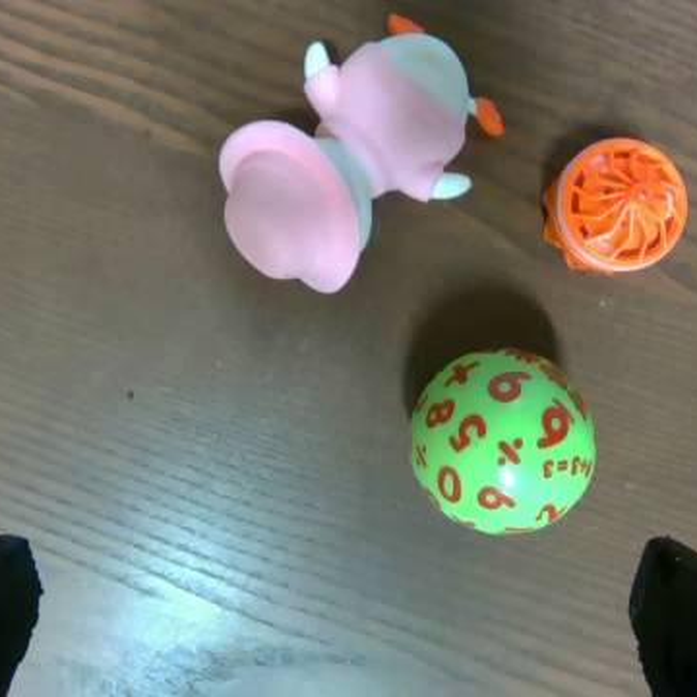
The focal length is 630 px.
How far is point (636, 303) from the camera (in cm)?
27.0
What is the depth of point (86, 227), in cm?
25.9
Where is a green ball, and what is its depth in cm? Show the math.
Pixel: (502, 426)
Edge pixels: (414, 447), (593, 435)
Apparent span = √((593 - 414)² + (447 - 435)²) = 179 px
True span ≈ 6.0 cm
Distance from the camera = focal length · true span / apparent span = 630 · 6.0 / 179 = 21.1 cm
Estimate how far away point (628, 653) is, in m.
0.269
